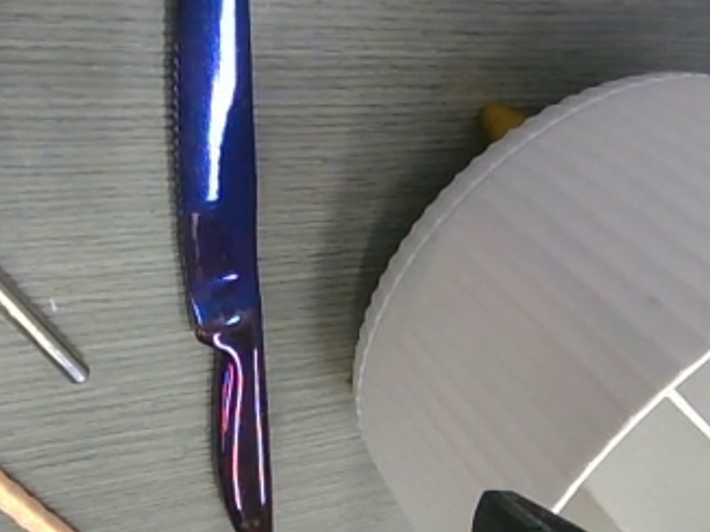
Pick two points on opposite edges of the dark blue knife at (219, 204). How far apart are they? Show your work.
Physical size ≈ 1.8 cm
Endpoints: (179, 206), (255, 203)
Size in pixels = √((255 − 179)² + (206 − 203)²) = 76 px
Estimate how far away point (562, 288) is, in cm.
17.9
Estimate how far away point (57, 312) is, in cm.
20.8
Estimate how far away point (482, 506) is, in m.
0.144
